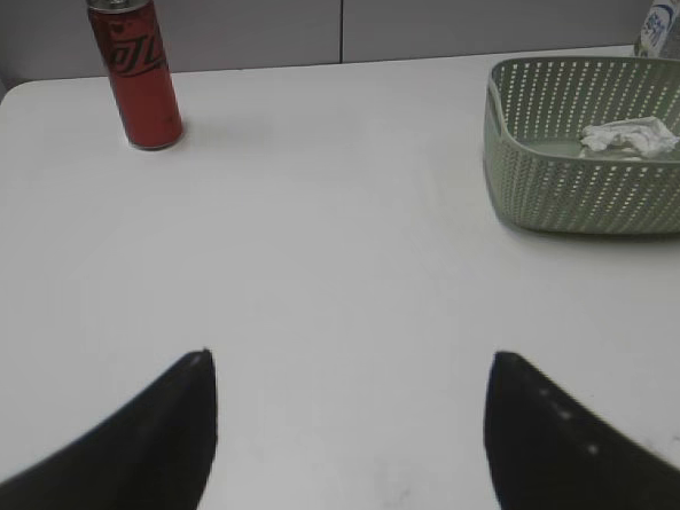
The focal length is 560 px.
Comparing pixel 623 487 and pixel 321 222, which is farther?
pixel 321 222

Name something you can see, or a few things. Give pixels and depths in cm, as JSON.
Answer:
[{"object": "red can", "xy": [133, 67], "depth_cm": 47.8}]

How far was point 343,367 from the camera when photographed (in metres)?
0.380

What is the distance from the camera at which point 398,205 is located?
0.496 m

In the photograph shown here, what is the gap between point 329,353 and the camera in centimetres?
38.8

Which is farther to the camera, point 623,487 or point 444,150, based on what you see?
point 444,150

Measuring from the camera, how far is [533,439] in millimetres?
94

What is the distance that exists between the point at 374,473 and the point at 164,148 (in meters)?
0.368

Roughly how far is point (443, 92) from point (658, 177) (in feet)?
0.943

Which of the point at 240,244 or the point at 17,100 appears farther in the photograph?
the point at 17,100

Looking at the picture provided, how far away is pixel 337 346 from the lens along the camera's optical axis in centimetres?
39.2

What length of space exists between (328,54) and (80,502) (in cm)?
65.2

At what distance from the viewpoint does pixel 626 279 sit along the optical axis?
44.0 cm

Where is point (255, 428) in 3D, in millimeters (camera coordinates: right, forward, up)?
(-52, 350, -106)

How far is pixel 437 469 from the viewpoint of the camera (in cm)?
33.4

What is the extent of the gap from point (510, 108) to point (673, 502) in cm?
50.5

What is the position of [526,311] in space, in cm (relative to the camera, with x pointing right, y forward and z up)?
(13.7, 41.6, -4.1)

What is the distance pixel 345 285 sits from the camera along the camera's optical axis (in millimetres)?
431
